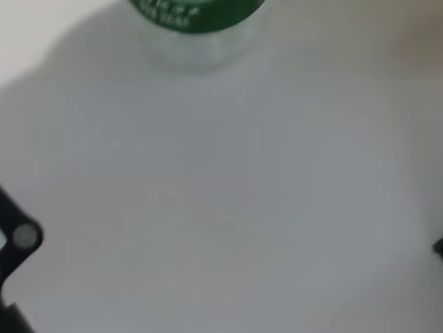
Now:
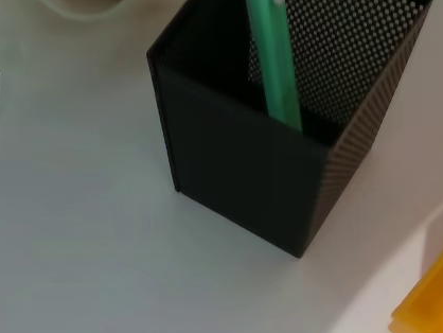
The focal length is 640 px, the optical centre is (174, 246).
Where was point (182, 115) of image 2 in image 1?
out of view
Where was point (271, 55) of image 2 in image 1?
out of view
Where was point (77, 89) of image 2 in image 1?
[353, 58]
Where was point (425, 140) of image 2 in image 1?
out of view
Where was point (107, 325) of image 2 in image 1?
out of view
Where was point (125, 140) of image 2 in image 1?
[393, 150]
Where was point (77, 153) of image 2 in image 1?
[327, 143]
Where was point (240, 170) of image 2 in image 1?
out of view
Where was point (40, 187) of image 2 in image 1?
[267, 170]
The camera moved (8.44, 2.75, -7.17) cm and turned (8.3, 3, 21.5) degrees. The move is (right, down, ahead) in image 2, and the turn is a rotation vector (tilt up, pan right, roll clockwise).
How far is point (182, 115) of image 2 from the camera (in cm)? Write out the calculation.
In image 1: out of view, so can't triangulate
Depth ~ 23.7 cm
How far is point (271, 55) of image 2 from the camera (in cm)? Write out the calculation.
In image 1: out of view, so can't triangulate
Depth ~ 25.5 cm
